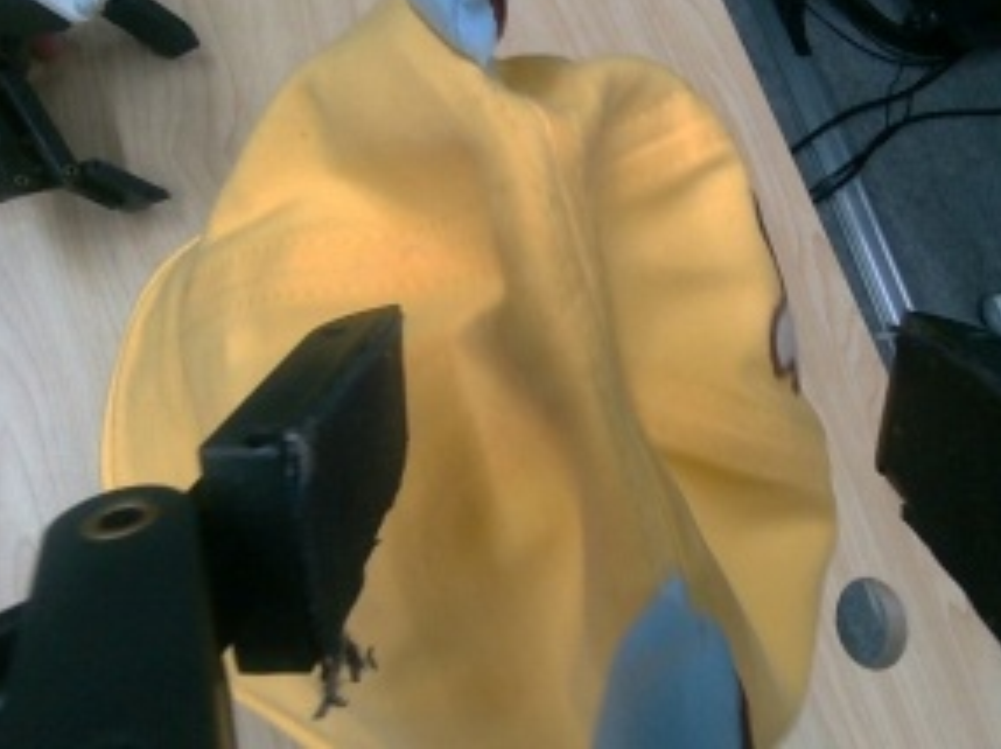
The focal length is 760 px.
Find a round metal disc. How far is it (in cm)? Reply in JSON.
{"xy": [873, 624], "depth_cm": 43.9}
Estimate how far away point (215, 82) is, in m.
0.42
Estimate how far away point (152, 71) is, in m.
0.41
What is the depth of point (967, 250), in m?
1.43
